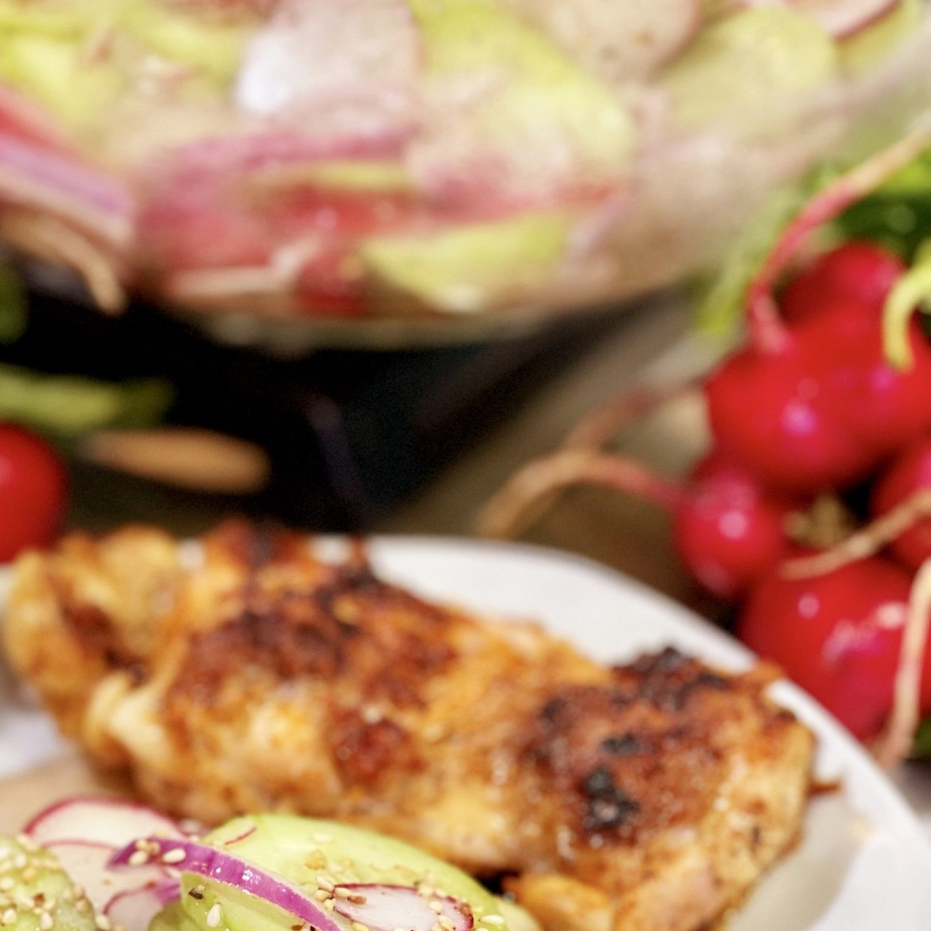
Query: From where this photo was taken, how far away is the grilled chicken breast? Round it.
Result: 47 cm.
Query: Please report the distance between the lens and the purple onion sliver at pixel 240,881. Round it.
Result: 39 cm.
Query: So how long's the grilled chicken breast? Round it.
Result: 13 cm.
